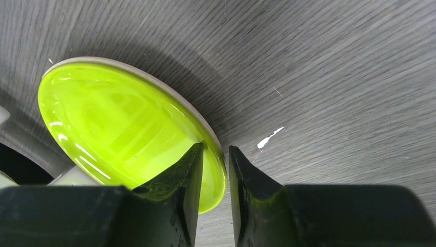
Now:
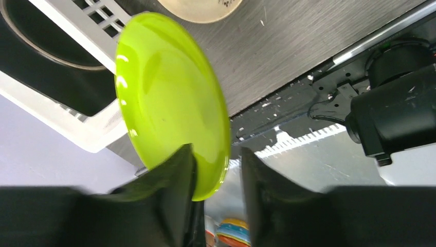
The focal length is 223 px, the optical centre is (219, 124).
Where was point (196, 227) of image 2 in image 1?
moved
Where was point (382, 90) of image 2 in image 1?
moved
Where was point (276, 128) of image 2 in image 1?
out of view
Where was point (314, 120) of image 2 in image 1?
out of view
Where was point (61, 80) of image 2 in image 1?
out of view
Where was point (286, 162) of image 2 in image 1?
out of view
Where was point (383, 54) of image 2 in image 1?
moved
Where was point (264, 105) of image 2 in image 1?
out of view
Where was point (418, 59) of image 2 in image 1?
moved
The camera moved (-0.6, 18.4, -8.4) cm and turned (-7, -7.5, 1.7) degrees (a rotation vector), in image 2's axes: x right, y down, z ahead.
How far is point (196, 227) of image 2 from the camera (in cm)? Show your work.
Same point in image 1: it moved, so can't triangulate
Depth ≈ 18.8 cm
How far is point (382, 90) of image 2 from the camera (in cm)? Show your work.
Same point in image 1: it moved, so can't triangulate
Depth ≈ 19.7 cm
